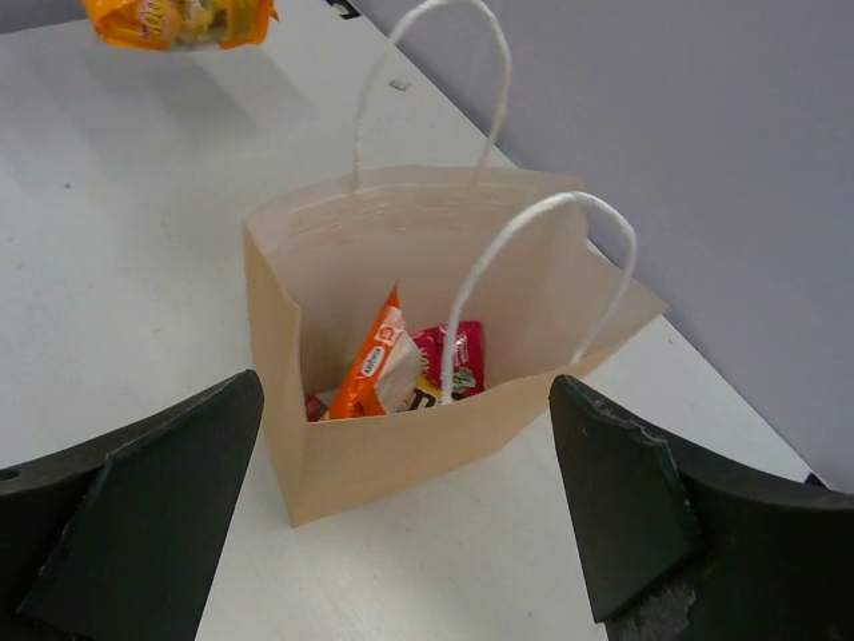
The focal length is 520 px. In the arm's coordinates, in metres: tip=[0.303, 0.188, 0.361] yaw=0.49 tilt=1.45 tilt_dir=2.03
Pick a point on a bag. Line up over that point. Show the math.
Bag: pixel (327, 247)
Going straight down, the gripper lands at: (319, 561)
Error right in the picture ~ -0.028 m
Error up in the picture ~ 0.145 m
Picture right, in the arm's axes = (cos(yaw), sin(yaw)) = (cos(0.49), sin(0.49)) = (0.882, 0.471)
Picture up, in the arm's axes = (-sin(yaw), cos(yaw)) = (-0.471, 0.882)
Move = error right * picture right + error up * picture up = -0.028 * (0.882, 0.471) + 0.145 * (-0.471, 0.882) = (-0.093, 0.115) m
New position = tip + move = (0.303, 0.188) + (-0.093, 0.115) = (0.210, 0.303) m
Length of the move = sqrt((-0.093)**2 + 0.115**2) = 0.148 m
Lined up before moving (within 0.02 m)? 0.148 >= 0.02, so no
